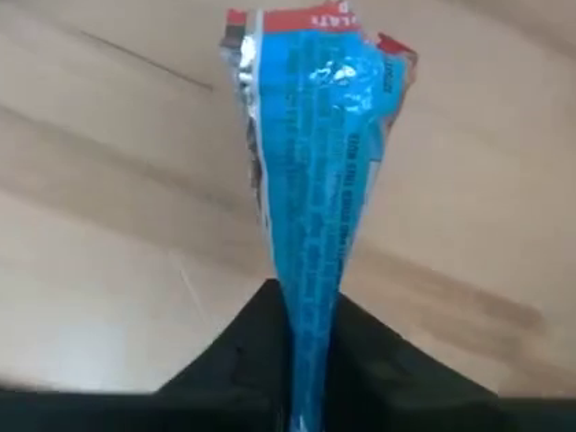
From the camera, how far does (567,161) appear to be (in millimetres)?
153

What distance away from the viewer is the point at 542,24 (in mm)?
132

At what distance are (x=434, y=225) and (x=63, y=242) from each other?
4.71 inches

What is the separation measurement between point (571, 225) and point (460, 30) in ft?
0.278

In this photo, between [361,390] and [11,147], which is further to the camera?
[11,147]

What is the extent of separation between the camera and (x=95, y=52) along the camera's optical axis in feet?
0.359

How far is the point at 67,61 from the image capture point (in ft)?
0.357

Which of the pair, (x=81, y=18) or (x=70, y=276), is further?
(x=70, y=276)

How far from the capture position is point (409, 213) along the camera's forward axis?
148mm

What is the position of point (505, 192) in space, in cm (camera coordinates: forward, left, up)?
(15.3, -7.2, 0.8)

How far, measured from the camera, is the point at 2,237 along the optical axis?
12.5 centimetres

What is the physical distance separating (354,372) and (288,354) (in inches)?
0.42

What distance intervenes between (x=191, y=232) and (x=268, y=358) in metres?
0.079

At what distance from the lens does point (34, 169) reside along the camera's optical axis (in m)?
0.119

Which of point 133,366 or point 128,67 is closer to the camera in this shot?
point 128,67

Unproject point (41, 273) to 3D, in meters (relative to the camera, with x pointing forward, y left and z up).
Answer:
(0.132, 0.077, -0.018)

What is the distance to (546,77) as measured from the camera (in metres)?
0.139
